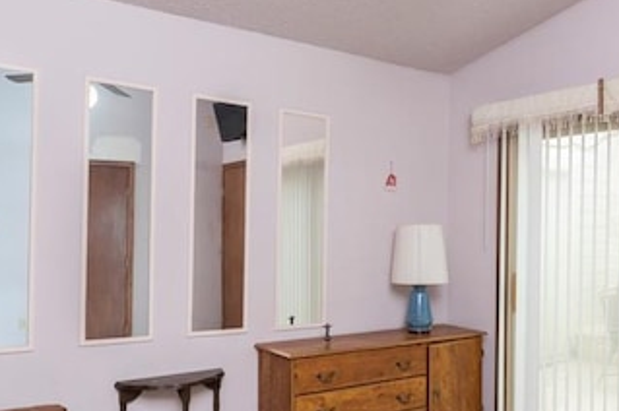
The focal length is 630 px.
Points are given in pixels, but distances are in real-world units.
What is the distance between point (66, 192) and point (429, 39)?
2218mm

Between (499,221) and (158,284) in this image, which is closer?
(158,284)

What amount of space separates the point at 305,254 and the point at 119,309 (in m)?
1.10

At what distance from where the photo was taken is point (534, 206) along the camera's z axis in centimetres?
368

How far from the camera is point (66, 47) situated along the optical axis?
3115mm

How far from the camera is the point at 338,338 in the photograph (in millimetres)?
3731

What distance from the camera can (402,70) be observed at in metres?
4.19

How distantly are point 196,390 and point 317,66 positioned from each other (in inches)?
78.3

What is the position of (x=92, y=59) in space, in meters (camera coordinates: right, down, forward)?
(-1.03, -0.69, 3.17)

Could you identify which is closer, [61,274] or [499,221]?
[61,274]

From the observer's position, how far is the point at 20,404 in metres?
2.92

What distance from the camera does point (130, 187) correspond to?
10.5 feet

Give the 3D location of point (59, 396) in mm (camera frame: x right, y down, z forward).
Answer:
(-1165, 904, 3010)

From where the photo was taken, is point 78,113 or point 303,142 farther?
point 303,142

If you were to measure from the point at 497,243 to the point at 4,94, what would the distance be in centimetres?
282

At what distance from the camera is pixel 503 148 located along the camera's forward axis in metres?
3.91

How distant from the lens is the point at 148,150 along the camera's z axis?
327 cm

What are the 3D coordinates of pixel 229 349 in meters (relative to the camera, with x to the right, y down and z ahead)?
(-0.43, 0.80, 3.46)

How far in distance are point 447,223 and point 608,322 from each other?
137 cm

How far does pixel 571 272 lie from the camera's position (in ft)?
11.3

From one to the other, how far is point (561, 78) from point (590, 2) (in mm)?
425
